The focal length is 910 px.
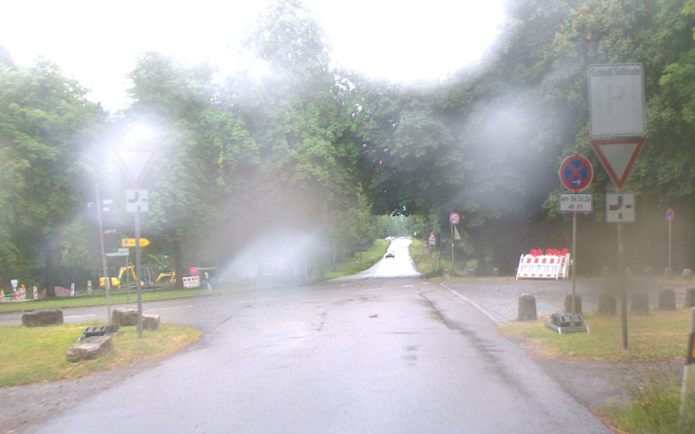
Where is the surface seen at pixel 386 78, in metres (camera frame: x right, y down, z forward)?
(2.23, -7.50, 52.07)

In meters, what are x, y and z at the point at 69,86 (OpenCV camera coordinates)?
(-14.56, -6.53, 49.92)

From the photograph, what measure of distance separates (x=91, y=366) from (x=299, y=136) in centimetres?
4607

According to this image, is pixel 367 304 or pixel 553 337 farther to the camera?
pixel 367 304

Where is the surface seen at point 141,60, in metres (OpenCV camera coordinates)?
(-11.34, -8.28, 52.22)

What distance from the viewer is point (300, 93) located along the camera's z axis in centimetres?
5727

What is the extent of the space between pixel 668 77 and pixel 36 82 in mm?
31782

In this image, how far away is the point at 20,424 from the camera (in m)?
9.76

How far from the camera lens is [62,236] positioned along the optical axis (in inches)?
2010

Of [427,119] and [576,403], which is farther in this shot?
[427,119]

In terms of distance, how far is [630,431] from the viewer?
7427 mm

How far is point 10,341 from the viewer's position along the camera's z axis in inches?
809

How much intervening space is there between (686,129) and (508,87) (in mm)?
10035

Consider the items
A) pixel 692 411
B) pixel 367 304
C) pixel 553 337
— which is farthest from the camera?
pixel 367 304

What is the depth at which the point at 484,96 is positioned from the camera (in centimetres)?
5058

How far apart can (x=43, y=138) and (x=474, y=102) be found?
76.2ft

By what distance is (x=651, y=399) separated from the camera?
815 cm

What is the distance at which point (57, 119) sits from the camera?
48122 mm

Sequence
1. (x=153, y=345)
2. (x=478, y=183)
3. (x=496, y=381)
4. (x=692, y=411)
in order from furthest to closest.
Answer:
1. (x=478, y=183)
2. (x=153, y=345)
3. (x=496, y=381)
4. (x=692, y=411)

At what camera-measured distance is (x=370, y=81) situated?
170ft

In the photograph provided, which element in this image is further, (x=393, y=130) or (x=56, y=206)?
(x=393, y=130)

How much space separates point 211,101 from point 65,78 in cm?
894

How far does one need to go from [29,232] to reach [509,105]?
26.7m
